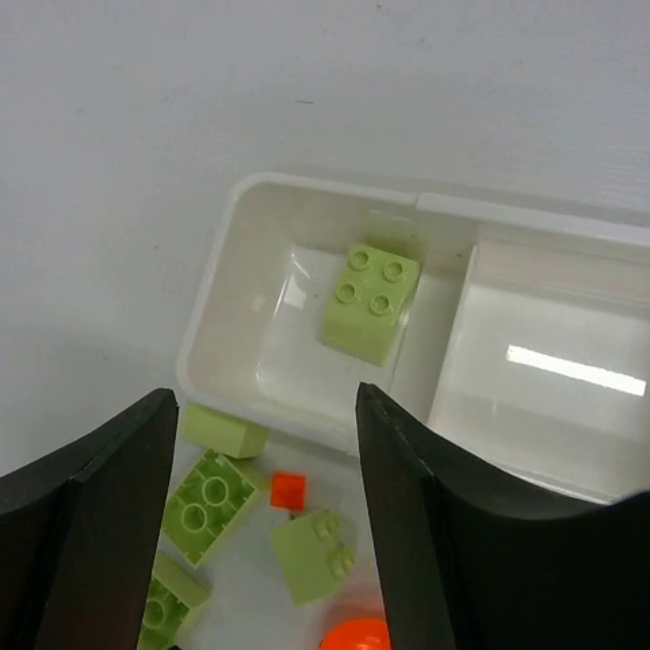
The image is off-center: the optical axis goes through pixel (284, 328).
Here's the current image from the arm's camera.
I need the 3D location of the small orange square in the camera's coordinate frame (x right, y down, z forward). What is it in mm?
(2, 75, 253)
